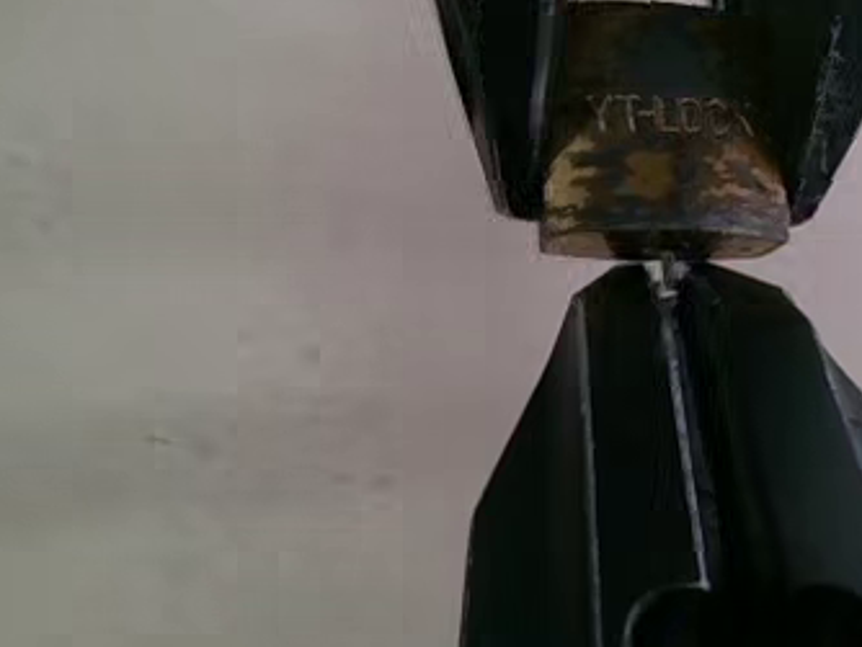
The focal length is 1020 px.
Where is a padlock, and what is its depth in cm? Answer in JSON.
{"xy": [661, 171], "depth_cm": 8.8}
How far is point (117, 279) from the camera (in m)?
0.157
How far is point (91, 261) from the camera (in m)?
0.156
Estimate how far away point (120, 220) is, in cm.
16.1
